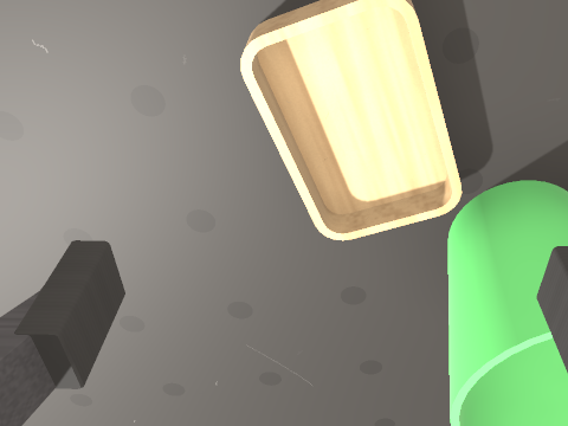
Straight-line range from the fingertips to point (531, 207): 0.109 m.
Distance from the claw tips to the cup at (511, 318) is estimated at 0.066 m.
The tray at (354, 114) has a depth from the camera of 0.204 m.
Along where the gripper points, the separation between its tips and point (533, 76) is 0.094 m.
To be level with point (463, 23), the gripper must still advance 0.094 m.
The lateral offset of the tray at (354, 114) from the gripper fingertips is 0.007 m right.
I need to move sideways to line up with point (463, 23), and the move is 0.046 m right.
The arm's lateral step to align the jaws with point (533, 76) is 0.074 m right.
